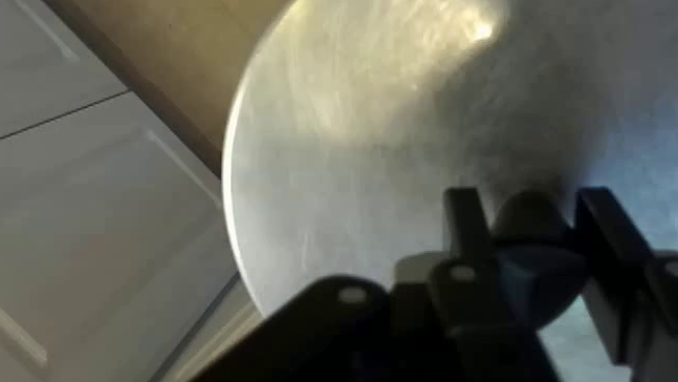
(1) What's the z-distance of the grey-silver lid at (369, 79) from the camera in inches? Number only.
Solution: 6.8
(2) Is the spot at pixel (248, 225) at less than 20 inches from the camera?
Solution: yes
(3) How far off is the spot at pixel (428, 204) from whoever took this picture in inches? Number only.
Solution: 7.0
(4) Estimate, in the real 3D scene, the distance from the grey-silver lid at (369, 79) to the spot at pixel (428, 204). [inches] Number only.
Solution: 1.3
